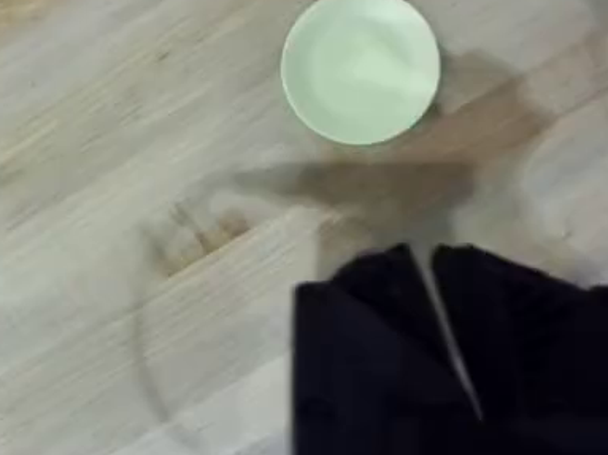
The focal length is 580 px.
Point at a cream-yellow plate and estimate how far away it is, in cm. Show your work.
Location: (361, 59)
Edges: (281, 67), (438, 67)
Apparent size = 438 - 281 = 157 px
Actual size ~ 11.4 cm
Depth = focal length * actual size / apparent size = 580 * 11.4 / 157 = 42.1 cm
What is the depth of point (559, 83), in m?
0.42
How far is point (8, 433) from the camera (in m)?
0.43
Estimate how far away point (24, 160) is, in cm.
43.7
